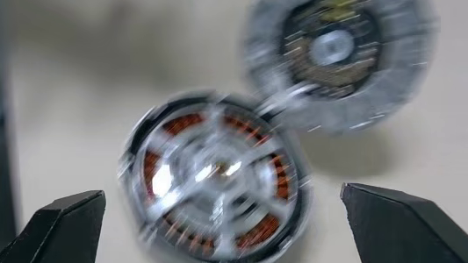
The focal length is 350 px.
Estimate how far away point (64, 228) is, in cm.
7.3
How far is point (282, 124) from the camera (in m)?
0.181
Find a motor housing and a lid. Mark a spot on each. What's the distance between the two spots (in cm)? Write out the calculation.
Motor housing: pixel (161, 213), depth ≈ 16.3 cm
Lid: pixel (336, 43), depth ≈ 17.2 cm
Offset across the image ≈ 12.1 cm
Depth offset = 17.2 - 16.3 = 0.9 cm
Total distance = sqrt(offset across the image^2 + depth offset^2) = sqrt(12.1^2 + 0.9^2) = 12.1 cm
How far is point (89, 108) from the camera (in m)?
0.200
